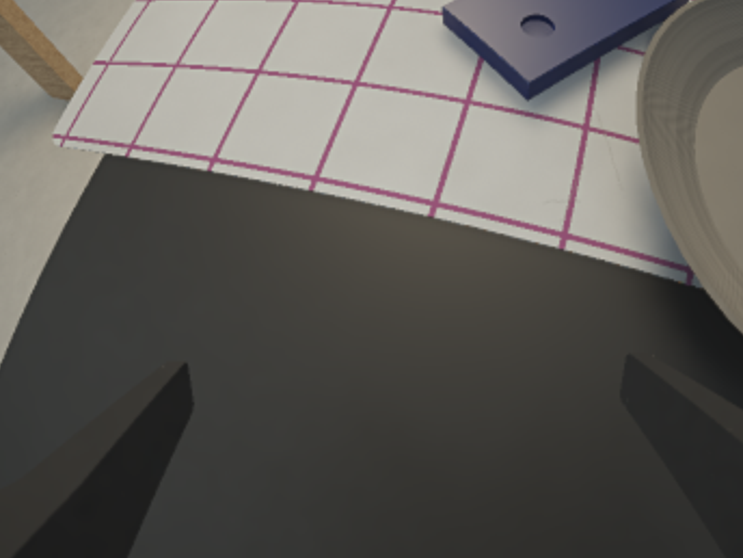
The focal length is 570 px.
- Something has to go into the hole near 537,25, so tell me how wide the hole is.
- About 0.5 inches
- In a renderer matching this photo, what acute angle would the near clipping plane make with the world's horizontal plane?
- About 23 deg
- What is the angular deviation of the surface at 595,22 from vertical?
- About 90 deg
